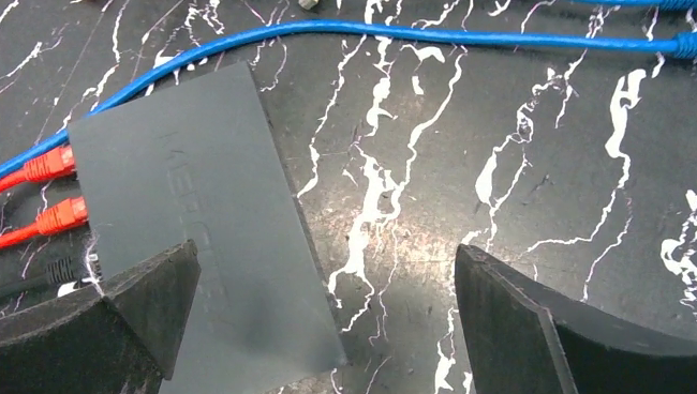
(1) Check whether the distance from the camera to the spot at (426, 253) is below 550 millimeters.
[A] No
[B] Yes
Solution: B
(2) What's the distance to the spot at (341, 202) from the camera position?
[A] 248 millimeters
[B] 489 millimeters
Solution: A
(3) So how far away from us is the spot at (579, 81) in this picture?
[A] 253 millimeters
[B] 469 millimeters
Solution: A
(4) Give me the range from the camera to the spot at (71, 199).
[A] 239 millimeters
[B] 120 millimeters
[C] 60 millimeters
Solution: A
(5) What's the straight distance from the spot at (39, 93) over to the spot at (71, 199)?
[A] 138 millimeters
[B] 78 millimeters
[C] 245 millimeters
[D] 434 millimeters
Solution: B
(6) Depth to the spot at (39, 93), please.
[A] 269 millimeters
[B] 144 millimeters
Solution: A
(7) how far between the spot at (341, 202) and the spot at (472, 77)
[A] 66 millimeters
[B] 100 millimeters
Solution: B
